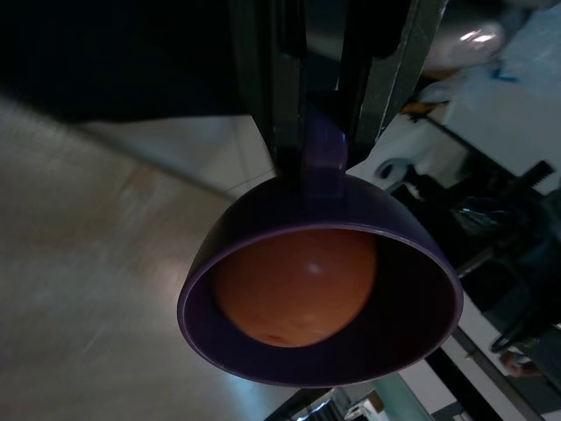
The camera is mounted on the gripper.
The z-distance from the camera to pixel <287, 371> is 11.7 cm.
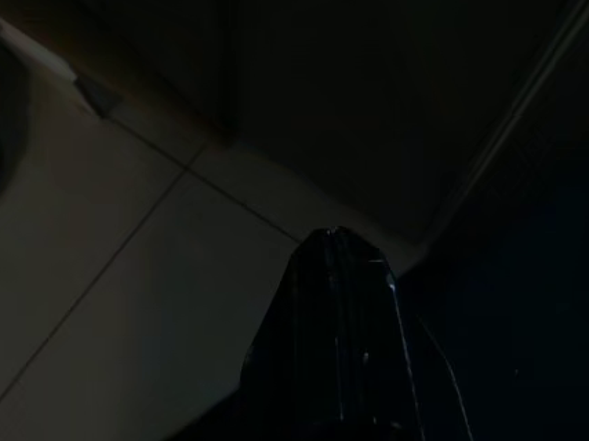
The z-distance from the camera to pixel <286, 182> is 80.8 cm.
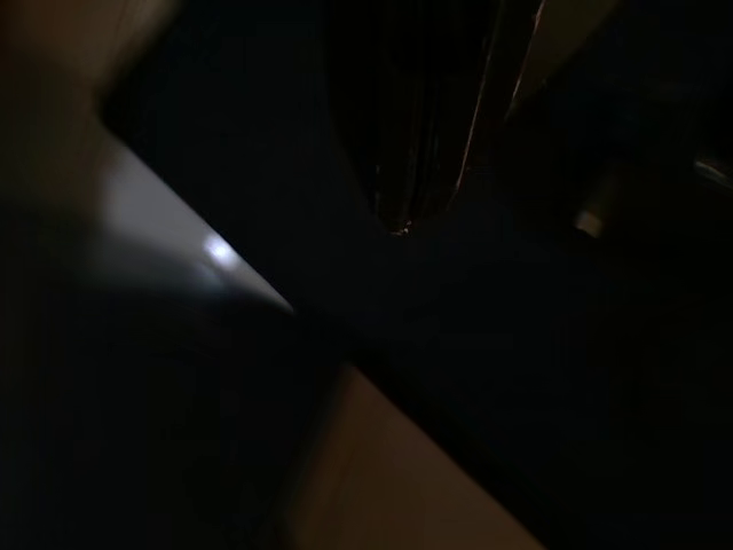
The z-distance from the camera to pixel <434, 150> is 7.7 cm.
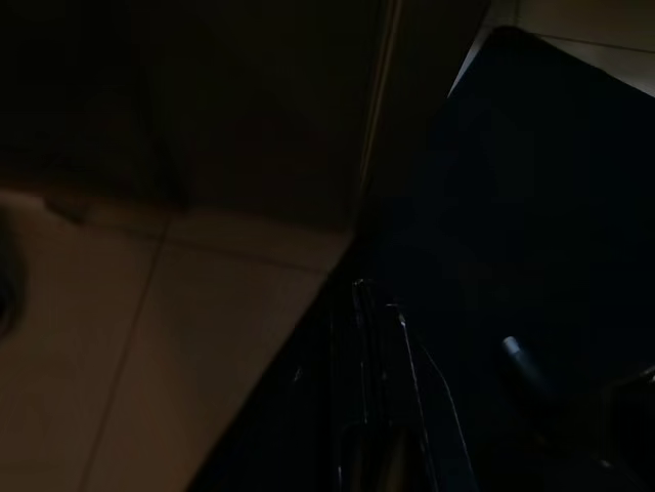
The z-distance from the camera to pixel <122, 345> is 73.7 cm.
